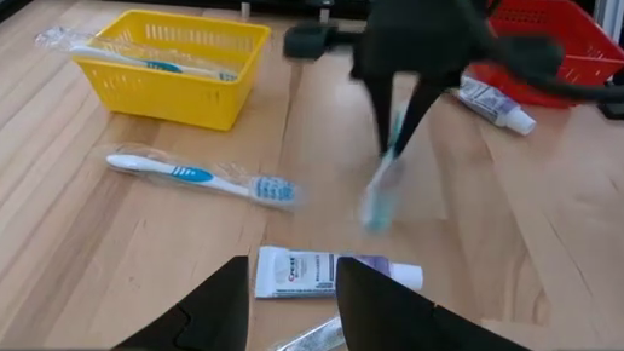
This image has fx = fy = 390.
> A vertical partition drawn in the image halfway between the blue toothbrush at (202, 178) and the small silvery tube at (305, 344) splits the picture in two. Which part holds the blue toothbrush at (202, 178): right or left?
left
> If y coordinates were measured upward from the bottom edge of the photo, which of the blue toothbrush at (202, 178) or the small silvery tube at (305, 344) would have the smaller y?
the small silvery tube
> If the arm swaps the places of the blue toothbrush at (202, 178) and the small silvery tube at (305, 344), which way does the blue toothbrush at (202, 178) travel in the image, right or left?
right
